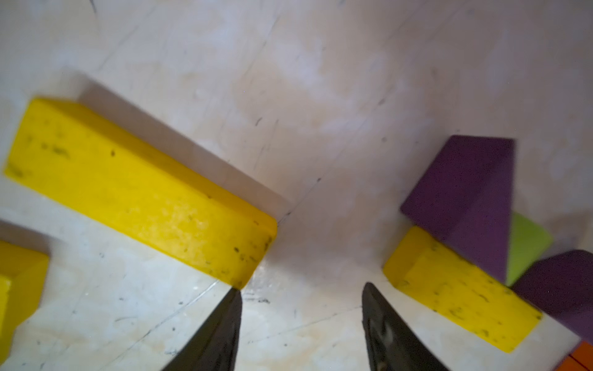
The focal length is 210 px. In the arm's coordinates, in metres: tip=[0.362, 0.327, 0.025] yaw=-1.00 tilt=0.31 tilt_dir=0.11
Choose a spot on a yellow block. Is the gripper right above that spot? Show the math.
Yellow block: pixel (75, 157)
Going straight down, the gripper lands at: (293, 281)
Offset right in the picture ≈ -0.078 m
Offset up in the picture ≈ 0.062 m
Picture right, in the arm's axes = (cos(yaw), sin(yaw)) = (cos(-1.00), sin(-1.00)) = (0.540, -0.841)
Picture up, in the arm's axes = (-sin(yaw), cos(yaw)) = (0.841, 0.540)
Move = offset right × picture right + offset up × picture up = -0.078 × (0.540, -0.841) + 0.062 × (0.841, 0.540) = (0.010, 0.099) m
Target = tip + move = (0.362, 0.327) + (0.010, 0.099) = (0.372, 0.426) m
Distance to move = √(0.010² + 0.099²) = 0.100 m
Lined up (within 0.02 m)? 0.100 ≥ 0.02, so no
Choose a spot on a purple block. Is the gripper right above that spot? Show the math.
Purple block: pixel (458, 201)
Going straight down, the gripper lands at: (293, 281)
Offset right in the picture ≈ 0.064 m
Offset up in the picture ≈ 0.046 m
Picture right, in the arm's axes = (cos(yaw), sin(yaw)) = (cos(-1.00), sin(-1.00)) = (0.540, -0.841)
Picture up, in the arm's axes = (-sin(yaw), cos(yaw)) = (0.841, 0.540)
Move = offset right × picture right + offset up × picture up = 0.064 × (0.540, -0.841) + 0.046 × (0.841, 0.540) = (0.073, -0.029) m
Target = tip + move = (0.362, 0.327) + (0.073, -0.029) = (0.435, 0.298) m
Distance to move = √(0.073² + (-0.029)²) = 0.079 m
Lined up (within 0.02 m)? 0.079 ≥ 0.02, so no
